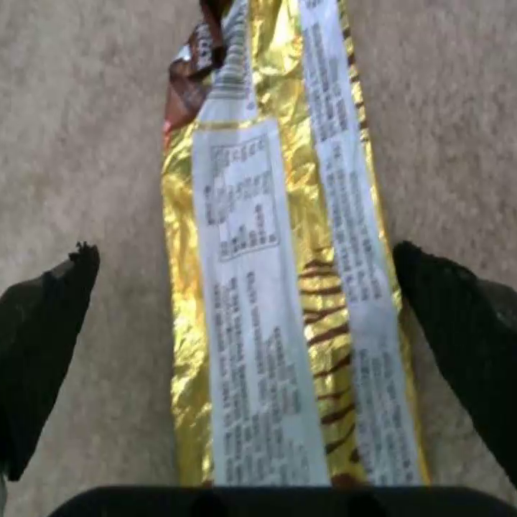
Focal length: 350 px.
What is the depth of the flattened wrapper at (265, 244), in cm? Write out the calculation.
Physical size ≈ 7.4 cm
Opposite edges: (168, 249), (386, 239)
Size in pixels = √((386 - 168)² + (249 - 239)²) = 218 px
Distance from the camera = focal length · physical size / size in pixels = 350 · 7.4 / 218 = 11.9 cm
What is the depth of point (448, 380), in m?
0.096
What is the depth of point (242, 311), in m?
0.118
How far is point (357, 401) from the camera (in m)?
0.105
